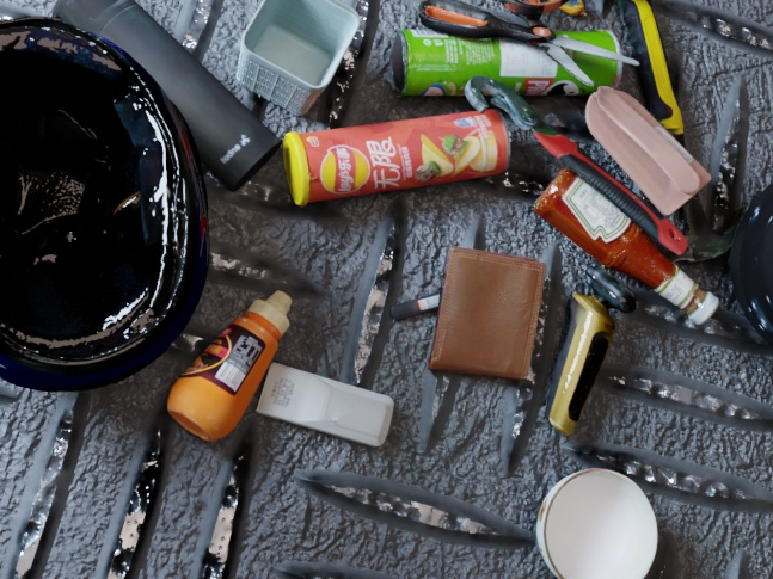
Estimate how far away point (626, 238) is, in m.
1.077
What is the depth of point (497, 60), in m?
1.096
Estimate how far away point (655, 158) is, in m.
1.083
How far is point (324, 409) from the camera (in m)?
1.008
